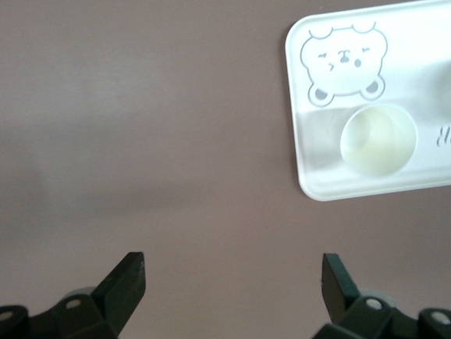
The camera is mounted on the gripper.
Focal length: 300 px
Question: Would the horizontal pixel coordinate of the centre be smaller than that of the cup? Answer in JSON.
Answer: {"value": "yes"}

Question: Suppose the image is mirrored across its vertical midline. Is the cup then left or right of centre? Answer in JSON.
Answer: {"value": "left"}

